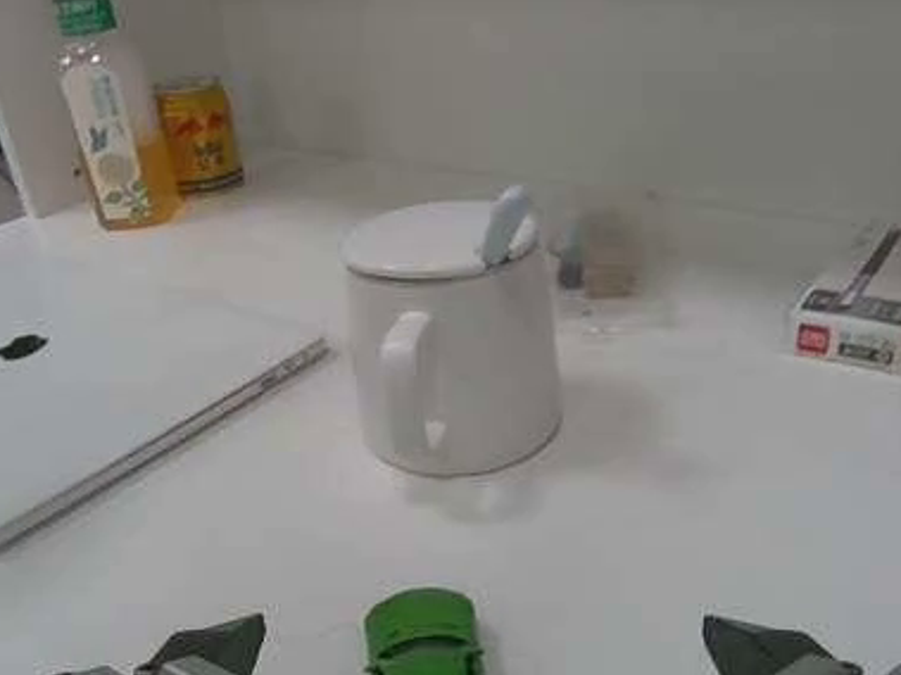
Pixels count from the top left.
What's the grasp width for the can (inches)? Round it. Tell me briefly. I'd estimate 2 in.
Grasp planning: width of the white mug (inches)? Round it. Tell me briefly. I'd put it at 3 in.
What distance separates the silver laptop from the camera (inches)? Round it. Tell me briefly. Roughly 19 in.
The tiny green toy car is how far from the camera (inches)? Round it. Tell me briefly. 11 in from the camera.
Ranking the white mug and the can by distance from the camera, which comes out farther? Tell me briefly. The can, I'd say.
